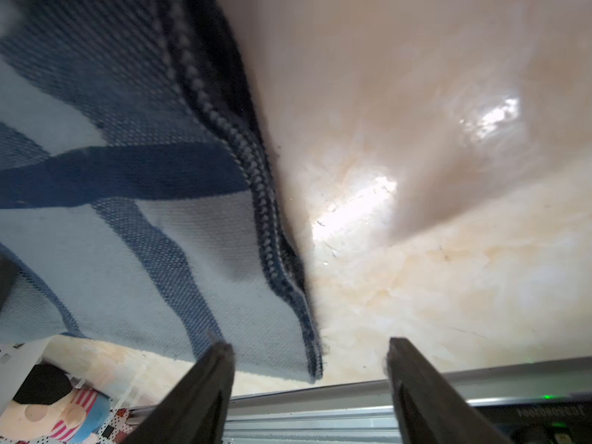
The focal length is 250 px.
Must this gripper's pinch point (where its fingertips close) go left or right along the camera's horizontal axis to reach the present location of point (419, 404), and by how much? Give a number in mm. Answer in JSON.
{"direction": "right", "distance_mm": 32}

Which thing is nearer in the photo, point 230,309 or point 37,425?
point 230,309

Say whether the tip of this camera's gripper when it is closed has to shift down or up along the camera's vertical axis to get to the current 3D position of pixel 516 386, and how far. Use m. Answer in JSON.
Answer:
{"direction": "down", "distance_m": 0.047}

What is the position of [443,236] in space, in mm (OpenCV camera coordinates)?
(65, 6, 107)

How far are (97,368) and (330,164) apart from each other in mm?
508

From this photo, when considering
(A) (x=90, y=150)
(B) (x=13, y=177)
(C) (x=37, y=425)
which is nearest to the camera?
(A) (x=90, y=150)

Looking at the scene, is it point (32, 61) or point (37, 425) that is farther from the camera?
point (37, 425)

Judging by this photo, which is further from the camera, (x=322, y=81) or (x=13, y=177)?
(x=13, y=177)

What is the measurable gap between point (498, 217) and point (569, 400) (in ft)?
0.415

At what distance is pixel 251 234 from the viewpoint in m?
0.118

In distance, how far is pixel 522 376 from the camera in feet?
0.499

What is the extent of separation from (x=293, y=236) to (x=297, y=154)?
0.042 meters

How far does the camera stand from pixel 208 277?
0.466ft

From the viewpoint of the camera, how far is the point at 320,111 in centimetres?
9.2

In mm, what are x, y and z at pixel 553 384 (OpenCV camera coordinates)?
(151, 89, 141)

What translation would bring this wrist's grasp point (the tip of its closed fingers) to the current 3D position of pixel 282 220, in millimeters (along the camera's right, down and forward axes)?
(-10, -51, 31)

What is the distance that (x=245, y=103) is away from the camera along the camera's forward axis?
9.5 cm

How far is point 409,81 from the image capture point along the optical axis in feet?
0.260

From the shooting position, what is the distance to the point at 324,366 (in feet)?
0.665

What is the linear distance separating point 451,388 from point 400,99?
8.3 centimetres

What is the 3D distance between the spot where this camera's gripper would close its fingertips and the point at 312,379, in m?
0.108

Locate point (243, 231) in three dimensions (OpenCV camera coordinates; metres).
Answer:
(-0.024, 0.004, 0.117)

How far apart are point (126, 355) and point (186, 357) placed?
17.2 centimetres

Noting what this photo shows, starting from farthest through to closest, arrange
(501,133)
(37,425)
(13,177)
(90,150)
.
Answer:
(37,425), (13,177), (90,150), (501,133)

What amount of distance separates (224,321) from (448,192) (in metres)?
0.147

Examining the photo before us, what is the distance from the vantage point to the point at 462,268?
0.375 ft

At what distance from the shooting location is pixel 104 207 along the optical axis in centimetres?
12.6
